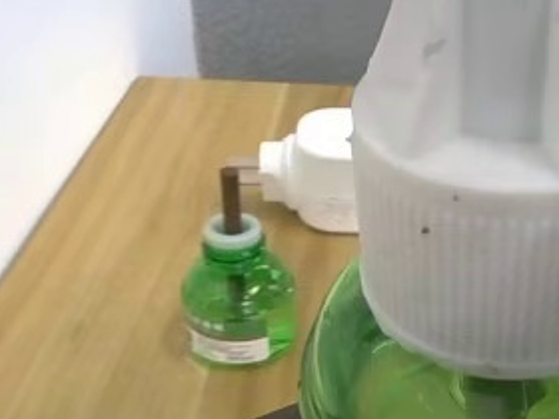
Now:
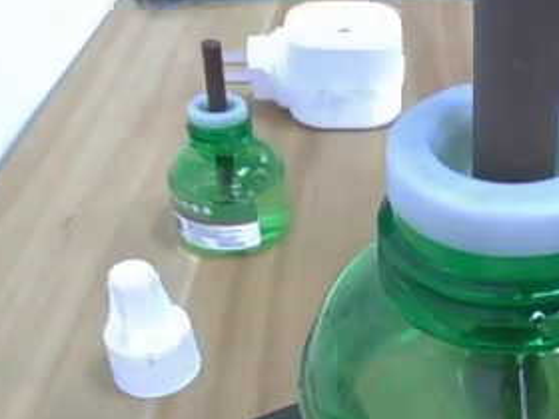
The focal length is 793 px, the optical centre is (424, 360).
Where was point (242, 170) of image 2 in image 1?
[254, 288]
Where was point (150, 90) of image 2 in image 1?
[160, 186]
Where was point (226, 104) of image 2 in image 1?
[241, 226]
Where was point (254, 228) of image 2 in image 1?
[264, 343]
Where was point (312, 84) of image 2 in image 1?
[321, 191]
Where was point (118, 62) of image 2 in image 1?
[129, 155]
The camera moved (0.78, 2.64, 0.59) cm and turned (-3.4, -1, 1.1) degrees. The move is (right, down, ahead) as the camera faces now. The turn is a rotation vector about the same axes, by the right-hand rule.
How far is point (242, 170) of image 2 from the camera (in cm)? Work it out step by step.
In image 1: (254, 288)
Lens distortion: small
Without the rotation = (254, 288) rotated by (3.4, 1, -1.1) degrees = (265, 244)
Shift in y = 244 - 170 = 74 px
Pixels from centre = 244 - 360 = -116 px
Depth = (focal length * move down - pixels from centre * move ahead) / shift = (793 * 2.64 - (-116) * 0.59) / 74 = (2093.52 - (-68.44)) / 74 = 2161.96 / 74 = 29.2 cm
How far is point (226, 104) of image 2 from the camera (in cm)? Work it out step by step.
In image 1: (241, 226)
Lens distortion: small
Without the rotation = (241, 226) rotated by (3.4, 1, -1.1) degrees = (250, 181)
Shift in y = 181 - 104 = 77 px
Pixels from centre = 181 - 360 = -179 px
Depth = (focal length * move down - pixels from centre * move ahead) / shift = (793 * 2.64 - (-179) * 0.59) / 77 = (2093.52 - (-105.61)) / 77 = 2199.13 / 77 = 28.6 cm
